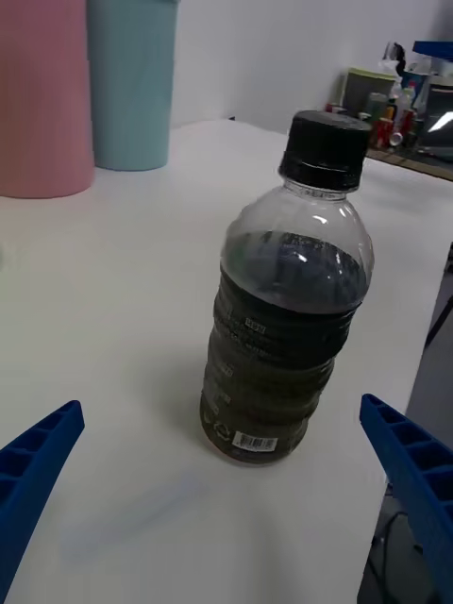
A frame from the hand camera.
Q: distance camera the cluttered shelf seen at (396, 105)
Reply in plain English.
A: The z-distance from the camera to the cluttered shelf is 161.1 centimetres.
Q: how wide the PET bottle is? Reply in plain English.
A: For the PET bottle, the width is 6.3 centimetres.
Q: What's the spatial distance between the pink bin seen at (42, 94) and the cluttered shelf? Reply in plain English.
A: The straight-line distance between the pink bin seen at (42, 94) and the cluttered shelf is 166.9 centimetres.
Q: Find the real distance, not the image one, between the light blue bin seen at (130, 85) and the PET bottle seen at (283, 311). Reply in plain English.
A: The PET bottle lies at a distance from the light blue bin seen at (130, 85) of about 48.6 centimetres.
